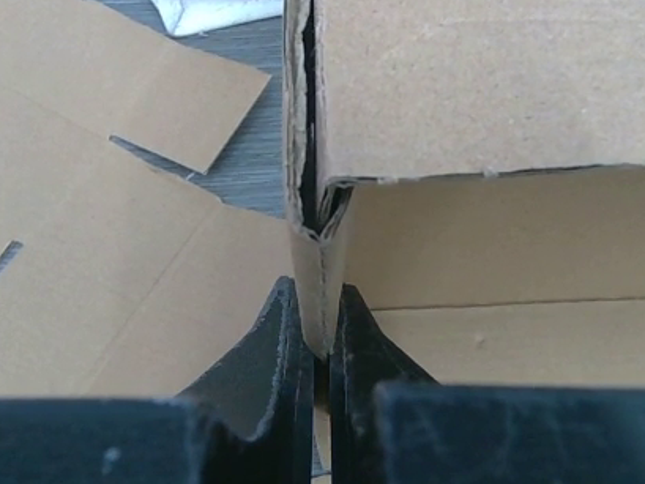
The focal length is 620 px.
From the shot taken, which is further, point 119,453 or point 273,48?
point 273,48

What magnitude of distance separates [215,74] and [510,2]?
0.224 meters

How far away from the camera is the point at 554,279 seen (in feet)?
0.744

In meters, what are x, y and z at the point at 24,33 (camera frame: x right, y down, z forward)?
(-0.150, -0.105, 0.310)

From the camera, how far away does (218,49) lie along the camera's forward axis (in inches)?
12.07

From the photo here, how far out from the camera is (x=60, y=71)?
29.9cm

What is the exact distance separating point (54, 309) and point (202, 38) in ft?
0.493

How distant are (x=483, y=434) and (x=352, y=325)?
81mm

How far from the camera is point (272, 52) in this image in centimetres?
30.5

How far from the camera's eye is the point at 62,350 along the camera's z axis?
242 millimetres

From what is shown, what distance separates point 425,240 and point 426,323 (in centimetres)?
5.6

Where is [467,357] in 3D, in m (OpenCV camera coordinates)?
(0.055, 0.044, 0.235)

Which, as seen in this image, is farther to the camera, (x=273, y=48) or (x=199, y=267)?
(x=273, y=48)

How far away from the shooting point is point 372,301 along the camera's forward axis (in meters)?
0.237

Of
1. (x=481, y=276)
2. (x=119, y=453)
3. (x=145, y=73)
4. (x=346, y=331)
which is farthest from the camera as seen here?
(x=145, y=73)

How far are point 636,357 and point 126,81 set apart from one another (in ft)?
0.828

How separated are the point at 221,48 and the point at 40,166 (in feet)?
0.338

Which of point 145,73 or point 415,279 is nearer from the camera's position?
point 415,279

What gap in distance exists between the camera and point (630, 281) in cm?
23.0

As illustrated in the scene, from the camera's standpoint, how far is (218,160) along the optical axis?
279 mm

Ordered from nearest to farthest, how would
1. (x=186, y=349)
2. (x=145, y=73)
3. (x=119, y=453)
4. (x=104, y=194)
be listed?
(x=119, y=453) < (x=186, y=349) < (x=104, y=194) < (x=145, y=73)

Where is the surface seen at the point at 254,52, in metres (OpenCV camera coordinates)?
(-0.034, -0.094, 0.305)

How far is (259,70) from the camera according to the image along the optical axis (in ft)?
0.986
